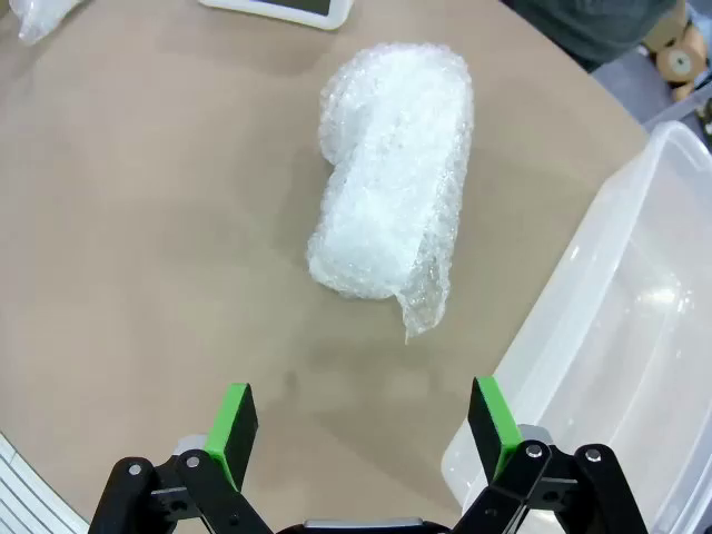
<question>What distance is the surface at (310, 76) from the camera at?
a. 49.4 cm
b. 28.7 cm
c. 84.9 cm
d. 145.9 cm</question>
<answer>b.</answer>
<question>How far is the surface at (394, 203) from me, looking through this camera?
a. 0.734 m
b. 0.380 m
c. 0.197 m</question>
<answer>c.</answer>
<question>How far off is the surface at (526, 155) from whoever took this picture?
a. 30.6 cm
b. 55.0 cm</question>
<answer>a.</answer>
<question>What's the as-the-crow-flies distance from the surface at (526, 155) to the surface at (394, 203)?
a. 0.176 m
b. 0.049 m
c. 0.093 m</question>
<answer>a.</answer>
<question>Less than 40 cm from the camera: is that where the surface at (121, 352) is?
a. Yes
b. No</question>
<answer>a.</answer>
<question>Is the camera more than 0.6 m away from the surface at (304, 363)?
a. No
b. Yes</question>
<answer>a.</answer>
